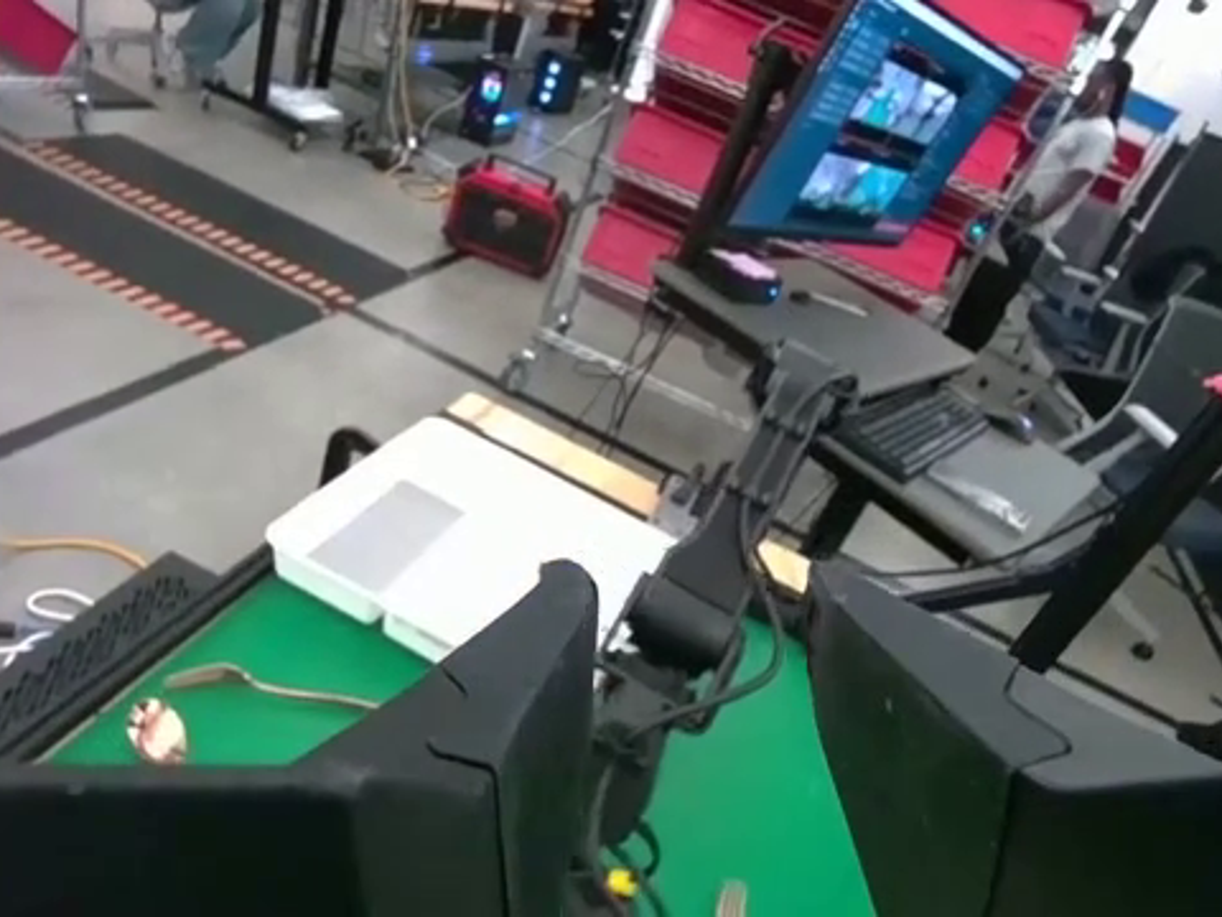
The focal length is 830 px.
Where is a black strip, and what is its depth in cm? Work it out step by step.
Location: (355, 268)
Opposite edges: (83, 137), (390, 288)
Size in the image = √((390 - 83)² + (288 - 137)²) = 342 px
Real size ≈ 144.8 cm
Distance from the camera = focal length × real size / size in the image = 830 × 144.8 / 342 = 351.4 cm
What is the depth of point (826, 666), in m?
0.099
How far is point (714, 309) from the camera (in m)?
1.382
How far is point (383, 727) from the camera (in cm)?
6.3
